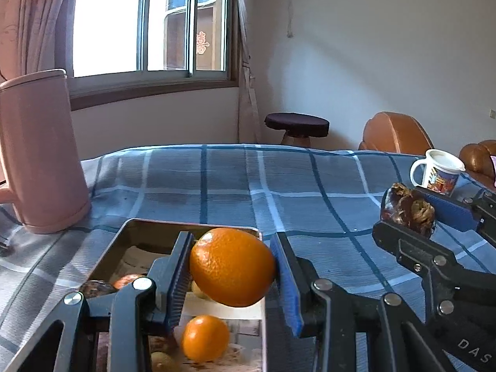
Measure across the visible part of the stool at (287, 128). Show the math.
Physical size ≈ 58.2 cm
Endpoints: (265, 125), (328, 135)
Size in the image = √((328 − 265)² + (135 − 125)²) = 64 px
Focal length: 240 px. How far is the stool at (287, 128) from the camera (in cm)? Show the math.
Depth = focal length × physical size ÷ size in the image = 240 × 58.2 ÷ 64 = 218.2 cm
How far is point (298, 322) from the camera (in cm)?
6.5
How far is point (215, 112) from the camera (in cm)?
210.2
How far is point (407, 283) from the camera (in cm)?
20.4
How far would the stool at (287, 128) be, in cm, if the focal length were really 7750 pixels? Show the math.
Depth = focal length × physical size ÷ size in the image = 7750 × 58.2 ÷ 64 = 7047.7 cm
